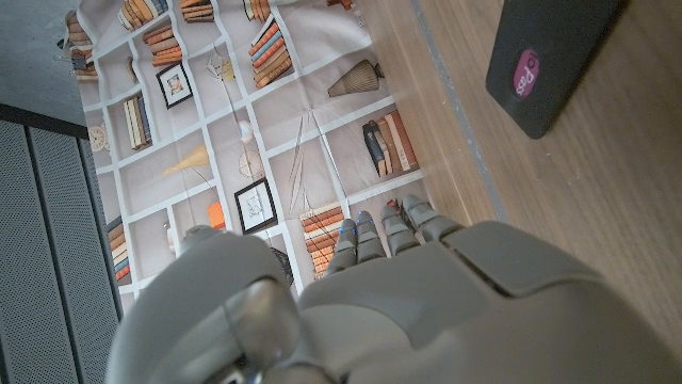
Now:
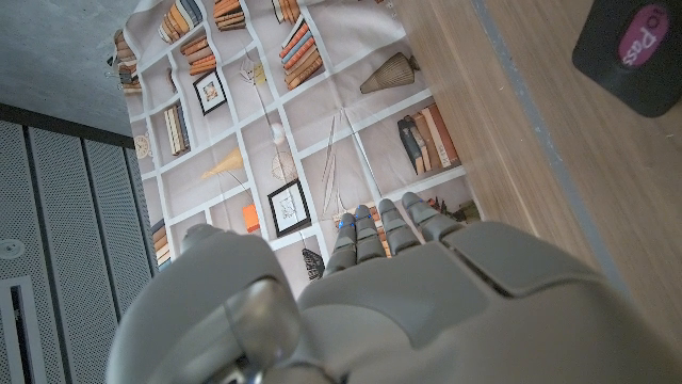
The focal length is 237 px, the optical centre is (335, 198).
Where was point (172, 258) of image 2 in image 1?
[130, 258]
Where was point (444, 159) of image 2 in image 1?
[404, 163]
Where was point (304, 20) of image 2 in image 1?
[274, 20]
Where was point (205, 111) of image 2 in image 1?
[169, 104]
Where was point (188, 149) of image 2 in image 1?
[149, 144]
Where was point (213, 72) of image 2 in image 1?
[179, 64]
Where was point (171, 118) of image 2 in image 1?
[131, 110]
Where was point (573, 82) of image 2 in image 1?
[490, 103]
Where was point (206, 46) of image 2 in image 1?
[171, 37]
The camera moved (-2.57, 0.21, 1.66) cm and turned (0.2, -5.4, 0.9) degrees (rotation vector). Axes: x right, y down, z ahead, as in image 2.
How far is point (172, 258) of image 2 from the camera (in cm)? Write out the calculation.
In image 1: (130, 258)
Lens distortion: small
Corrected for the turn = (130, 258) rotated by (-0.2, 5.4, -0.9) degrees = (167, 257)
Parallax in x = 167 - 172 = -5 px, too small to triangulate
Depth ≈ 67.8 cm
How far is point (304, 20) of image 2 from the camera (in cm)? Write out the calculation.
In image 1: (274, 20)
Lens distortion: small, but non-square pixels can throw off triangulation
Depth ≈ 61.0 cm
